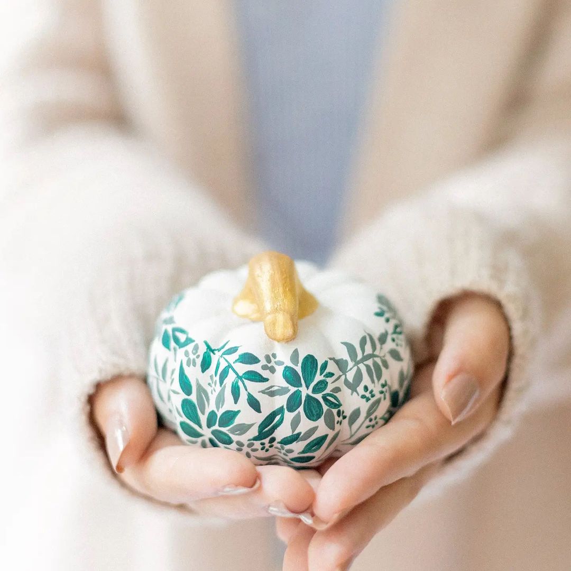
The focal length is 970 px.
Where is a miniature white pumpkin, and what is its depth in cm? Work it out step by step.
Location: (282, 371)
Endpoints: (149, 362), (410, 362)
Size in pixels = 410 − 149 = 261 px
True size ≈ 7.6 cm
Distance from the camera = focal length × true size / size in pixels = 970 × 7.6 / 261 = 28.2 cm
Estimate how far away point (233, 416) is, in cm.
27.5
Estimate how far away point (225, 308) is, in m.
0.299
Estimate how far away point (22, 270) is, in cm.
41.1
